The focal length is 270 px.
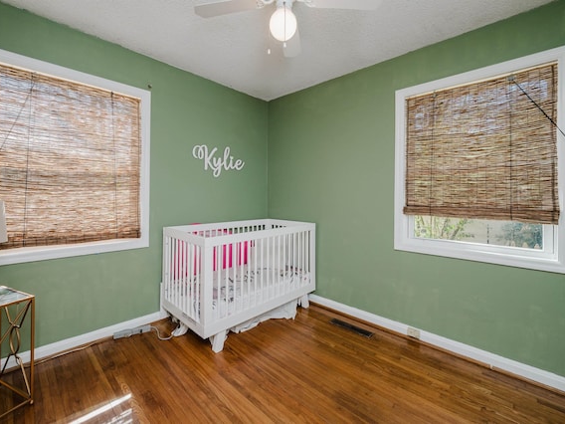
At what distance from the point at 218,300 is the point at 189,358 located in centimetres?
45

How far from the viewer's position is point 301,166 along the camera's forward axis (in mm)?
3169

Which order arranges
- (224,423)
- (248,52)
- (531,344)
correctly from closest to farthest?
(224,423) < (531,344) < (248,52)

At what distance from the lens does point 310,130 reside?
10.0ft

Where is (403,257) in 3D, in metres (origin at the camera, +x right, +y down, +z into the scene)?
(1.07, 0.40, 2.40)

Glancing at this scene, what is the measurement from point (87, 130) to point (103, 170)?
0.33 m

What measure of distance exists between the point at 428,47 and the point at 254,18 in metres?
1.45

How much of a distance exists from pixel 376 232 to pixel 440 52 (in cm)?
158

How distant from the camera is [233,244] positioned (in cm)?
222

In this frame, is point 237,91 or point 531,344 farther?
point 237,91

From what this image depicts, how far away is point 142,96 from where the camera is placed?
7.87 ft

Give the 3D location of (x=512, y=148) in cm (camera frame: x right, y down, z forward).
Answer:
(161, -44, 191)

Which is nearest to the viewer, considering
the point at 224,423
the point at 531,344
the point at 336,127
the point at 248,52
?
the point at 224,423

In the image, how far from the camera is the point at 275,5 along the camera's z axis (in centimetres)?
172

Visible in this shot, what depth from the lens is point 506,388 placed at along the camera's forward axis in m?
1.75

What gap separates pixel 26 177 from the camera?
1.87 meters

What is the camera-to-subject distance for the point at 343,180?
2.80m

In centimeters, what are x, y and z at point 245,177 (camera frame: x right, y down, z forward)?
(-46, -42, 330)

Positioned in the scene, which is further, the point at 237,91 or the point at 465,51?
the point at 237,91

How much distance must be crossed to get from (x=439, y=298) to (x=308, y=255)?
1.27 metres

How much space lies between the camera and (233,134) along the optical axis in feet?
10.3

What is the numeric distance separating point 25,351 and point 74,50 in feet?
7.34

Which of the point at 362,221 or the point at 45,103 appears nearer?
the point at 45,103
